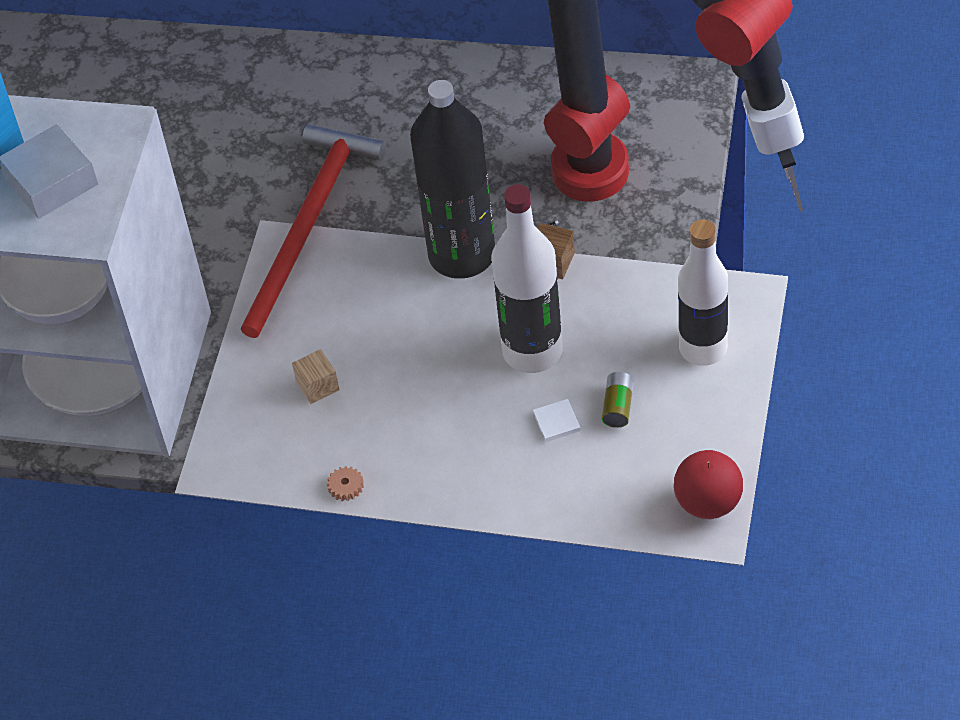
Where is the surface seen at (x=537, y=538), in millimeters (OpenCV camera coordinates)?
(68, 211, 2919)

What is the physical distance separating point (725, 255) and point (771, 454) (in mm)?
451

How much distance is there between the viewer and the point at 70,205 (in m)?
2.767

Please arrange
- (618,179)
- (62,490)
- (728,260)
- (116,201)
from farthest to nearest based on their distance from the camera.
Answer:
1. (62,490)
2. (728,260)
3. (618,179)
4. (116,201)

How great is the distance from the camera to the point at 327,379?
9.969 ft

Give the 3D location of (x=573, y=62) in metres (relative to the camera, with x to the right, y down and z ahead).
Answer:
(0.115, -0.366, 3.037)

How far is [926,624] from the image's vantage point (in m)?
3.799

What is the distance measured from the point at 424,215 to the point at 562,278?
198mm

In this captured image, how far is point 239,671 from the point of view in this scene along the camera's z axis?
3.841 meters

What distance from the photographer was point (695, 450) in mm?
2975

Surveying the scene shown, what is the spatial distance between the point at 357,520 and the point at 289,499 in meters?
1.016

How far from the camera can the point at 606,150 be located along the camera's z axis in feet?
10.430

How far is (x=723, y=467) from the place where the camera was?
2.871m

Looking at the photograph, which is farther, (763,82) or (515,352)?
(515,352)

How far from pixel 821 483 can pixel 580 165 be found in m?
0.988

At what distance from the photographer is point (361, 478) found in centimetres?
297.4

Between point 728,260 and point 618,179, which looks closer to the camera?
point 618,179
